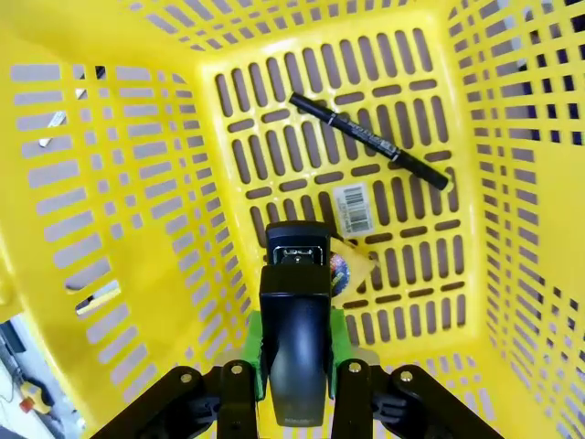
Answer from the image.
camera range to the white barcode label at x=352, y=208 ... 24 centimeters
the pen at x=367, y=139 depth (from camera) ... 22 centimeters
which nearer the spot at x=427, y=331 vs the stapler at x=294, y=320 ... the stapler at x=294, y=320
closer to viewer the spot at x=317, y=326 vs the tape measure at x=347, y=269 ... the spot at x=317, y=326
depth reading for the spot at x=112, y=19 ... 13 centimeters
